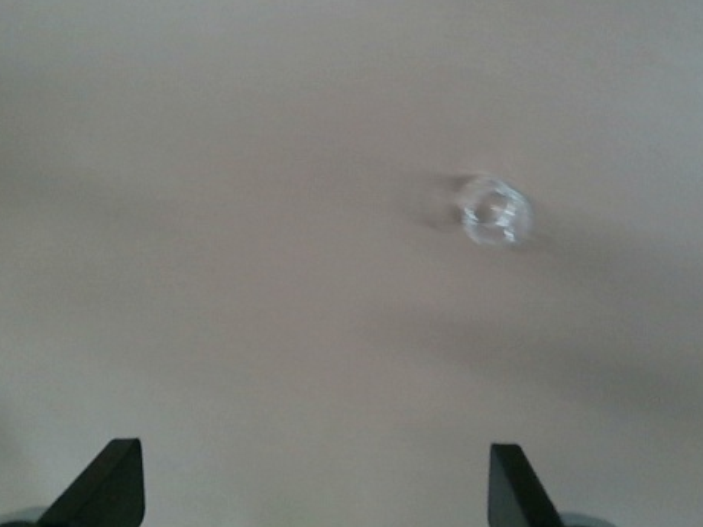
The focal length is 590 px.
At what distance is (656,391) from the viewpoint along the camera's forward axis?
1.780 ft

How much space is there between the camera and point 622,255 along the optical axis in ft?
1.650

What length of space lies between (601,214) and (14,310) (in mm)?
553

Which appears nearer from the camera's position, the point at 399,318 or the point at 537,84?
the point at 537,84

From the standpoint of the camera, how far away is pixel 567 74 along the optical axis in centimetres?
45.8

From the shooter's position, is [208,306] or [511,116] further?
[208,306]

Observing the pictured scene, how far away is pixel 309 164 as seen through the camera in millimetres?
503

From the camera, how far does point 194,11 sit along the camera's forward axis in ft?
1.542

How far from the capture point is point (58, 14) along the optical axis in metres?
0.481

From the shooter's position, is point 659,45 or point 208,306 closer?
point 659,45

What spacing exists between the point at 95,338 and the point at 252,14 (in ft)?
1.122

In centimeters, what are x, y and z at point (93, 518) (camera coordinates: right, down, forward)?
(-5.3, 5.3, 12.4)

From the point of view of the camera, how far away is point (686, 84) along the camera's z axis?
45.2 centimetres

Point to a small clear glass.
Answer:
(494,213)

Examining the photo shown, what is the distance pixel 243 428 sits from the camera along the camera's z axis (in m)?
0.601

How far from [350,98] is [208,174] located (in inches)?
5.55

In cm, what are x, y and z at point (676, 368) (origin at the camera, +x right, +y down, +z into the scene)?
(29.5, 9.6, 53.3)

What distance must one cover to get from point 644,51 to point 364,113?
22.3 centimetres
